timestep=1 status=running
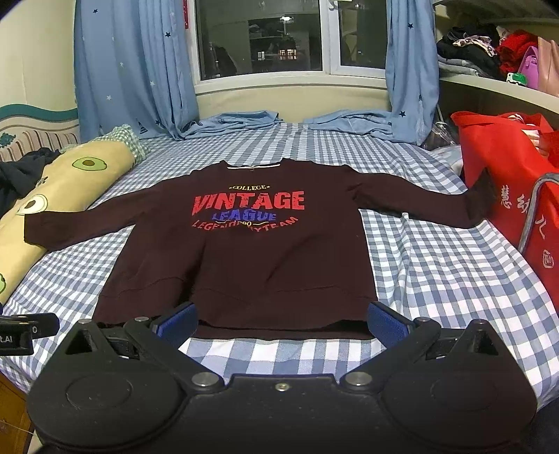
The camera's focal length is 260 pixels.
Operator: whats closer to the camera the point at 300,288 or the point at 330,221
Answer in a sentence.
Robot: The point at 300,288 is closer.
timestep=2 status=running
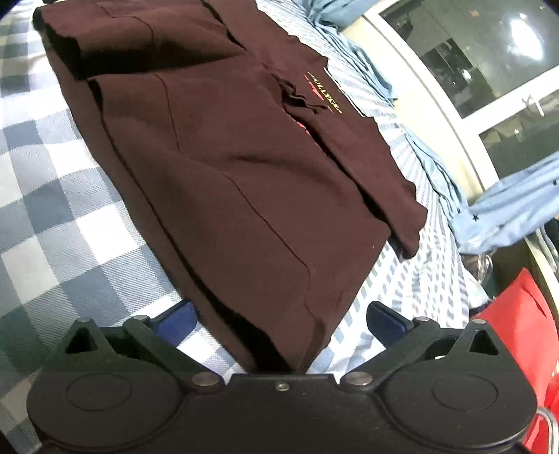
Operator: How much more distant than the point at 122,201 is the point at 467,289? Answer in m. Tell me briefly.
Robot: 0.522 metres behind.
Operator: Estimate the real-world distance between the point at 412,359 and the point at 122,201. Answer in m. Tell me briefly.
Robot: Around 0.159 metres.
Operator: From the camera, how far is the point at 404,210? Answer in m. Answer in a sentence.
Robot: The depth is 0.416 metres.
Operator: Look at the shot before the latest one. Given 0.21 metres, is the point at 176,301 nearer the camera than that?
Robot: No.
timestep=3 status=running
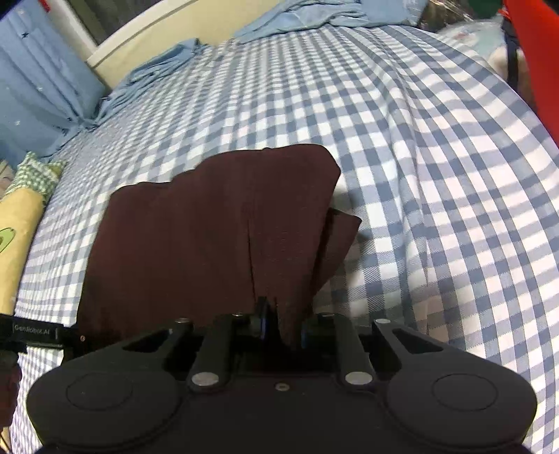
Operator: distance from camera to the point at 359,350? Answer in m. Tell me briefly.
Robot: Looks like 0.067 metres.
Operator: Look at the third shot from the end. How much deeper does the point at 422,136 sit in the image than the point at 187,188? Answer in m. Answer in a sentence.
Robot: The point at 422,136 sits 0.313 metres further back.
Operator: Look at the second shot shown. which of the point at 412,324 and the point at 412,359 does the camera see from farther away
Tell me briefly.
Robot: Looks like the point at 412,324.
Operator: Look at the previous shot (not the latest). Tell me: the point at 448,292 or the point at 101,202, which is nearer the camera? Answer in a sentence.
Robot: I'd say the point at 101,202.
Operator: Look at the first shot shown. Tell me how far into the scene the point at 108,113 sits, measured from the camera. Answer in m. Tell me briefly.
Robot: Roughly 1.289 metres from the viewpoint.
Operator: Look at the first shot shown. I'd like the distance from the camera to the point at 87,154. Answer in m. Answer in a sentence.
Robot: I'd estimate 0.743 metres.
